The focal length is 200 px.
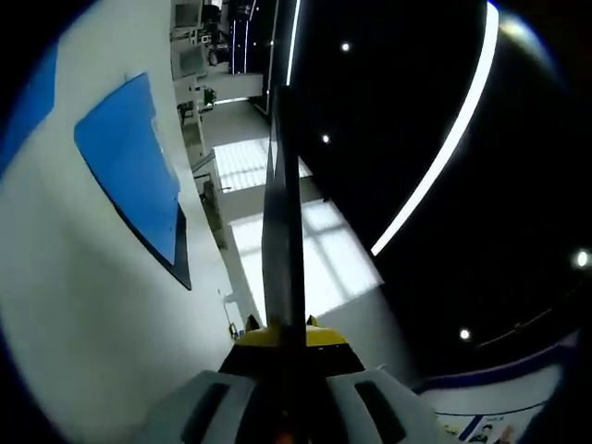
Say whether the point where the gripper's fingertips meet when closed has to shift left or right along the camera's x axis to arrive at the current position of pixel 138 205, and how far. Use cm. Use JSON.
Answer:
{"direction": "left", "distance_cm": 22.2}

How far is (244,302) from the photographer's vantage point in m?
2.24

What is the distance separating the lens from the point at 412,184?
2.09 metres

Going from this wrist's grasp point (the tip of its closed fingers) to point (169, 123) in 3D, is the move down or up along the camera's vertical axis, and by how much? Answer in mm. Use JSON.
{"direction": "up", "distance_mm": 462}

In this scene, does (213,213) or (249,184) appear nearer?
(213,213)

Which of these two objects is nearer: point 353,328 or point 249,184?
point 353,328

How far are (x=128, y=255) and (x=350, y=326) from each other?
7.958ft

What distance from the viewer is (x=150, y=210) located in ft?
0.85

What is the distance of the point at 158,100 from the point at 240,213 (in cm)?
266.7

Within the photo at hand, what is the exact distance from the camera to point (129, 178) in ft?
0.63

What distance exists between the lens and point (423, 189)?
1.49 meters

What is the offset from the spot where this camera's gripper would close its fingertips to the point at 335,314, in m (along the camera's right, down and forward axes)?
(0.511, 0.923, 2.095)

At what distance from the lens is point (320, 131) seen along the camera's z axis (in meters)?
3.38

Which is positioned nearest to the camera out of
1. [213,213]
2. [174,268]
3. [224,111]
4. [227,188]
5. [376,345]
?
[174,268]

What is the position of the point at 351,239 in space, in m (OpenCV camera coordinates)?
(0.881, 0.059, 2.876)

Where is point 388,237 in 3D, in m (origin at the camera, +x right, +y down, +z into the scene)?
(1.135, 0.024, 2.166)

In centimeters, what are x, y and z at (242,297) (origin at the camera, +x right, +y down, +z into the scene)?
(-62.6, 76.4, 227.0)

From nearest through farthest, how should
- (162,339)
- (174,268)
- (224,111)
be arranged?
1. (162,339)
2. (174,268)
3. (224,111)

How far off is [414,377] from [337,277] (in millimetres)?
1913

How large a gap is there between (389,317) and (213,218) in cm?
277.8

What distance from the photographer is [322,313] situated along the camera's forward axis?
2227 millimetres

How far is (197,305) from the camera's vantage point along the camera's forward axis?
0.41 metres

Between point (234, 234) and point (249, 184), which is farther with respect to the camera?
point (249, 184)

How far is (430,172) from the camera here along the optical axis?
134.8 centimetres

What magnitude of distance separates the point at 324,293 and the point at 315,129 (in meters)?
3.04

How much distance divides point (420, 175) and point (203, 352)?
255.3 centimetres

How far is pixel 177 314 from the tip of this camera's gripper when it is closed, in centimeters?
25.4
